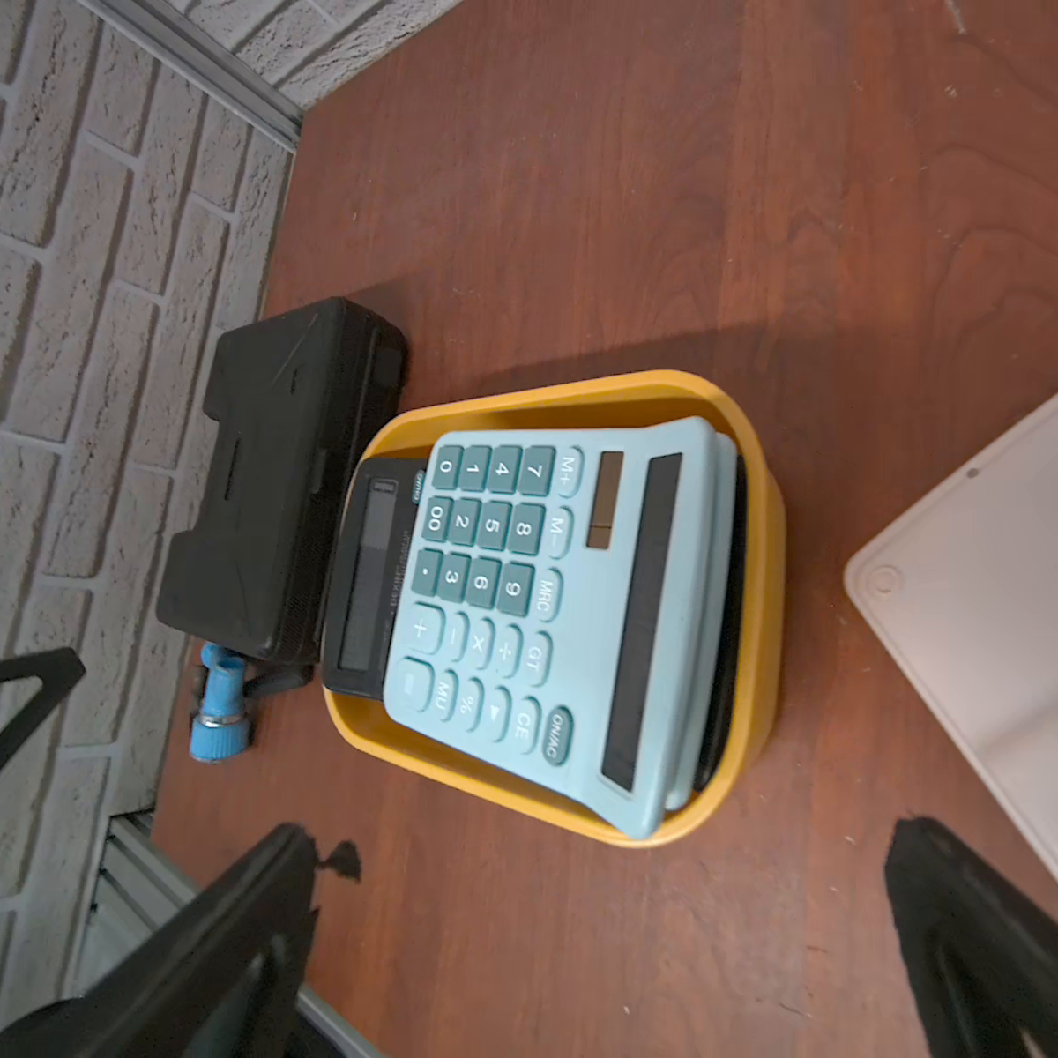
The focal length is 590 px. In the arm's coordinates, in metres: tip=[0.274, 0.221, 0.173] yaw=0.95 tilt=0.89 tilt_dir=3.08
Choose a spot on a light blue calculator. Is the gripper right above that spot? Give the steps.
Light blue calculator: pixel (569, 553)
Spot straight below the gripper: (847, 760)
Offset right in the picture ~ -0.072 m
Offset up in the picture ~ 0.069 m
Picture right, in the arm's axes = (cos(yaw), sin(yaw)) = (cos(0.95), sin(0.95)) = (0.582, 0.813)
Picture up, in the arm's axes = (-sin(yaw), cos(yaw)) = (-0.813, 0.582)
Move = offset right * picture right + offset up * picture up = -0.072 * (0.582, 0.813) + 0.069 * (-0.813, 0.582) = (-0.098, -0.018) m
Target = tip + move = (0.274, 0.221) + (-0.098, -0.018) = (0.176, 0.203) m
Distance to move = sqrt((-0.098)**2 + (-0.018)**2) = 0.100 m
Lined up (within 0.02 m)? 0.100 >= 0.02, so no
